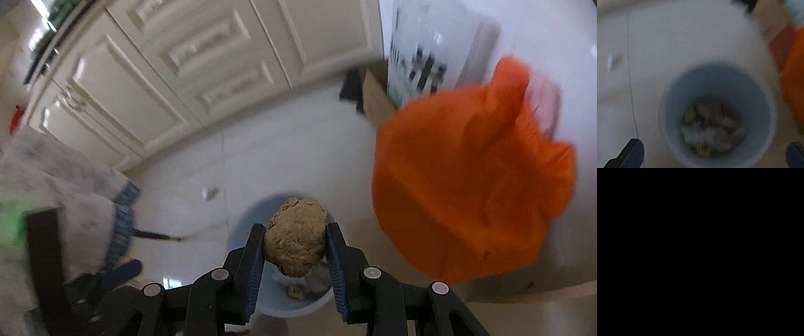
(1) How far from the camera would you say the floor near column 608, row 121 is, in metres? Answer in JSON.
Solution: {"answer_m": 0.568}
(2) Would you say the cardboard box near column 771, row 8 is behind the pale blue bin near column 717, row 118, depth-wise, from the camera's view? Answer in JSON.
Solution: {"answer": true}
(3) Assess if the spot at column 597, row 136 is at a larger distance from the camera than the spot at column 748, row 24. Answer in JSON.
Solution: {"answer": false}
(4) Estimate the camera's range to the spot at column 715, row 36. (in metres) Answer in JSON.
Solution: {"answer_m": 0.686}
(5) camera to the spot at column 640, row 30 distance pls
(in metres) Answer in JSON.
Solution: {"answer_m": 0.698}
